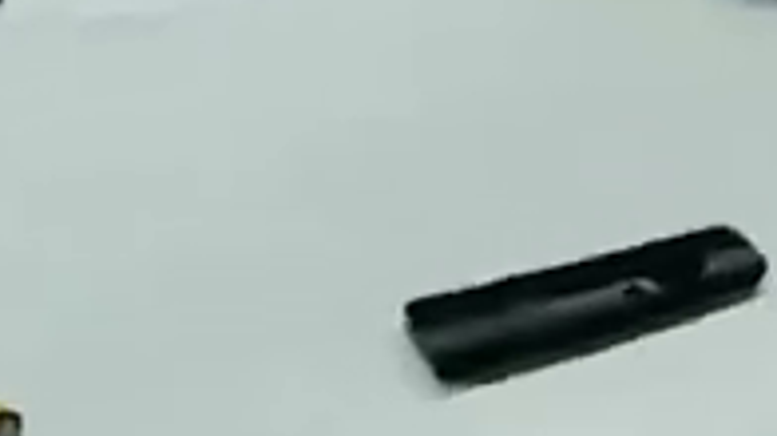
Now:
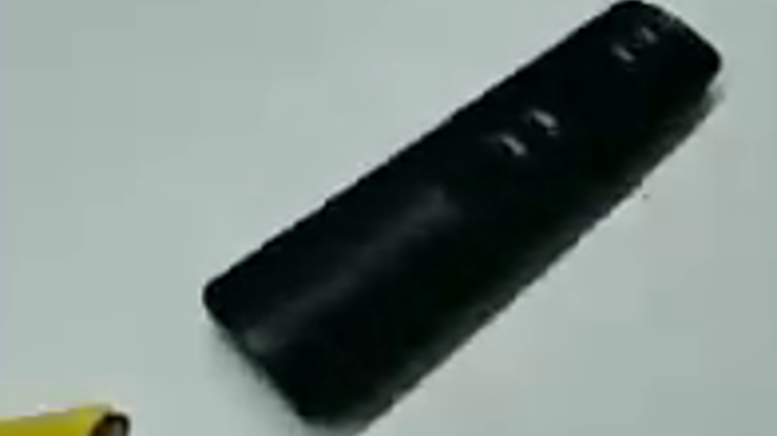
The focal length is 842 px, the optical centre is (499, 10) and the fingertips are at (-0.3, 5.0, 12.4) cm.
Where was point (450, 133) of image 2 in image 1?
[578, 268]
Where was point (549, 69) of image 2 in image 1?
[655, 249]
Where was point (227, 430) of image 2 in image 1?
[391, 378]
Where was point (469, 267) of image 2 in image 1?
[563, 331]
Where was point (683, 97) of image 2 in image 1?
[735, 286]
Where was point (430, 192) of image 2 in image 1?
[554, 290]
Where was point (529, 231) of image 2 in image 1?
[606, 325]
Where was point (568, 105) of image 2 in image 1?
[663, 275]
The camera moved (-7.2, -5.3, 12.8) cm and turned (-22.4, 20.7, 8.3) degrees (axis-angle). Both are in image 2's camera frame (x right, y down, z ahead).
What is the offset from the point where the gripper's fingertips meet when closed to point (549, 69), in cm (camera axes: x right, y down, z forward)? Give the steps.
Same point in image 1: (655, 249)
Lens distortion: small
Without the rotation = (655, 249) rotated by (22.4, -20.7, -8.3) degrees = (353, -91)
Parallax in x = 353 − 549 = -196 px
Pixels from centre = 353 − 499 = -146 px
Depth = (focal length × move right − pixels from centre × move ahead) / parallax = (842 × (-7.2) − (-146) × 12.8) / (-196) = (-6062.4 − (-1868.8)) / (-196) = -4193.6 / (-196) = 21.4 cm
Right of the camera = (x − centre x) × depth / focal length = (549 − 499) × 21.4 / 842 = 1.3 cm
Down from the camera = (y − centre y) × depth / focal length = (69 − 10) × 21.4 / 842 = 1.5 cm
Offset = (right, down, depth) − fingertips = (1.3, 1.5, 21.4) − (-0.3, 5.0, 12.4) = (1.6, -3.5, 9.0) cm
Between the fingers? no
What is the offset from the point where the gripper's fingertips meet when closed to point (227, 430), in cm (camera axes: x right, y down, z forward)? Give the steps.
Same point in image 1: (391, 378)
Lens distortion: significant, but it mostly cancels in the depth
Without the rotation = (391, 378) rotated by (22.4, -20.7, -8.3) degrees = (110, 78)
Parallax in y = 78 − 430 = -352 px
Pixels from centre = 78 − 10 = 68 px
Depth = (focal length × move down − pixels from centre × move ahead) / parallax = (842 × (-5.3) − 68 × 12.8) / (-352) = (-4462.6 − 870.4) / (-352) = -5333 / (-352) = 15.2 cm
Right of the camera ≈ -5.6 cm
Down from the camera ≈ 8.7 cm
Offset = (right, down, depth) − fingertips = (-5.6, 8.7, 15.2) − (-0.3, 5.0, 12.4) = (-5.3, 3.7, 2.8) cm
Between the fingers? no
